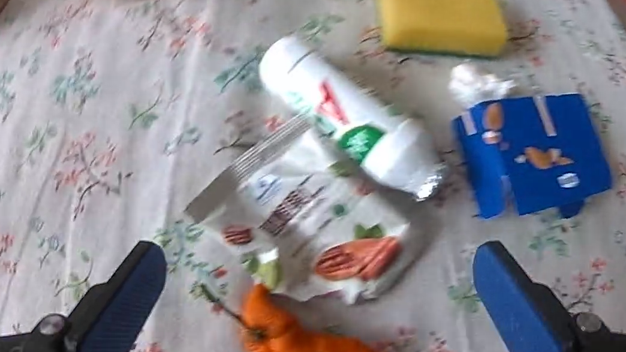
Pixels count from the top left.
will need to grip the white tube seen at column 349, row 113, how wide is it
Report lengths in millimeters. Around 31 millimeters, I'd say.
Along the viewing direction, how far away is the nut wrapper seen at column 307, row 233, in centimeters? Depth: 18.3 centimeters.
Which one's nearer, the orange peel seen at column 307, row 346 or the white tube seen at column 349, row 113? The orange peel is closest.
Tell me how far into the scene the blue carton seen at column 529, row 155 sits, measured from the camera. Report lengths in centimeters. 18.7 centimeters.
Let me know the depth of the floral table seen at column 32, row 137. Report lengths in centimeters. 20.0 centimeters.
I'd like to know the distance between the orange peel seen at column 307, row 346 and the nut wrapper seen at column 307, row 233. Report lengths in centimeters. Estimated: 5.7 centimeters.
